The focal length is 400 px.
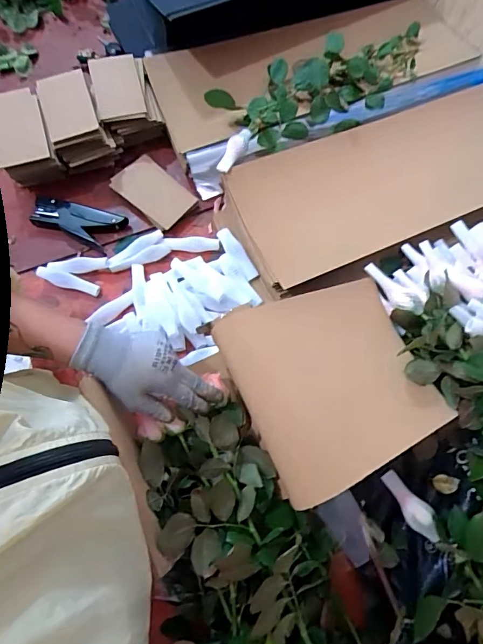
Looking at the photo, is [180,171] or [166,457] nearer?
[166,457]

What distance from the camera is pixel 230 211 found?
68.9 cm

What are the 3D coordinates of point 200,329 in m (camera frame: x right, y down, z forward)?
(-0.048, 0.009, 0.469)

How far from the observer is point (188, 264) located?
0.652 meters

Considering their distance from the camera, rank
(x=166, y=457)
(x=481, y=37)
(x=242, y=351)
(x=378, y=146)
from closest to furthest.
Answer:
1. (x=242, y=351)
2. (x=166, y=457)
3. (x=378, y=146)
4. (x=481, y=37)

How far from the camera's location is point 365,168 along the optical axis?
0.714 meters

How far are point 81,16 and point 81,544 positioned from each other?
1110mm

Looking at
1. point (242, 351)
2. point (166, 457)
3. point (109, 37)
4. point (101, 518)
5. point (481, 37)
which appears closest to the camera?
point (101, 518)

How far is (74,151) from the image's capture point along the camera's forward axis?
682 millimetres

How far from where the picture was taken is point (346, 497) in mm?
506

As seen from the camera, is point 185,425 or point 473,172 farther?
point 473,172

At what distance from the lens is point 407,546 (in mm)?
533

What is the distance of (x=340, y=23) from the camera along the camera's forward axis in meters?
0.803

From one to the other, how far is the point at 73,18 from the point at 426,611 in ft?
4.045

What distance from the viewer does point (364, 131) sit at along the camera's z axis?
2.265 feet

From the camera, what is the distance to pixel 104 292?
2.194 ft

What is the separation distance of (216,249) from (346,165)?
27.7cm

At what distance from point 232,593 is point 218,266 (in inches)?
17.65

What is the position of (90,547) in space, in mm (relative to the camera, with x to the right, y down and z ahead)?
(-107, 159, 285)

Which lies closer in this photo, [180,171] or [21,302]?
[21,302]

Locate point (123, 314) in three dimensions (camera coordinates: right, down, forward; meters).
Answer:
(-0.187, -0.011, 0.638)

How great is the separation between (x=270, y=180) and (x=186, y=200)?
0.494ft

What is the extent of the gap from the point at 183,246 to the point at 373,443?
1.443ft
